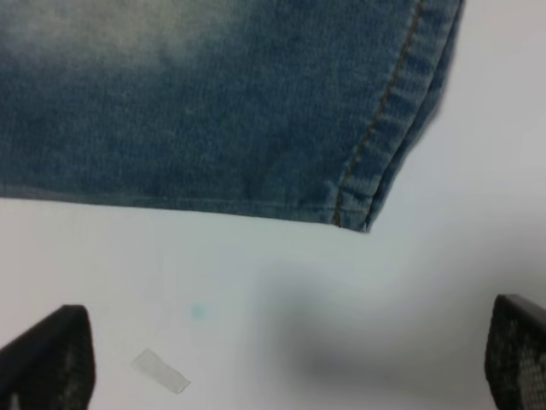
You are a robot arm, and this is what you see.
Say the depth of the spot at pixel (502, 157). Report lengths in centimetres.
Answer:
approximately 25.2 centimetres
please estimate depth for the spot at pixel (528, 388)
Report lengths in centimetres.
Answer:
approximately 11.0 centimetres
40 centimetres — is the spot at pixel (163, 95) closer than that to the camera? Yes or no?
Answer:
yes
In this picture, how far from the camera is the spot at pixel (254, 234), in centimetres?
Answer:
approximately 24.7 centimetres
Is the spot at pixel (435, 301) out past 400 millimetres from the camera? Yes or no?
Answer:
no
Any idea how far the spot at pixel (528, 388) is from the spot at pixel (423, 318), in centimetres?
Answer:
approximately 16.1 centimetres
